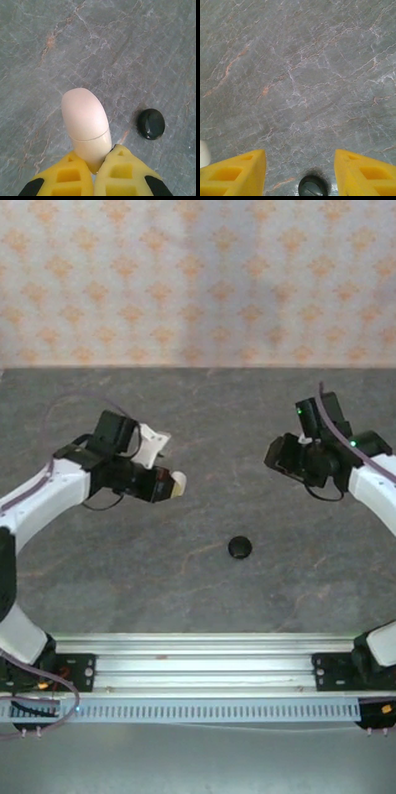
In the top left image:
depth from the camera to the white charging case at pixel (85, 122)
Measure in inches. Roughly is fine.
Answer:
It's 3 inches away.
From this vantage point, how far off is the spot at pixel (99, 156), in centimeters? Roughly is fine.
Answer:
Looks like 7 centimeters.
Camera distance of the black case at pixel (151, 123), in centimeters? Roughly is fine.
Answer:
25 centimeters.
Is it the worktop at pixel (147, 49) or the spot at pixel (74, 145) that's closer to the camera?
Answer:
Should be the spot at pixel (74, 145).
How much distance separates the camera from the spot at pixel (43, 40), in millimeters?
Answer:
The spot at pixel (43, 40) sits about 202 millimeters away.
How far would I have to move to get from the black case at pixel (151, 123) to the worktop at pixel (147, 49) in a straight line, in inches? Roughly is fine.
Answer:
Just about 5 inches.
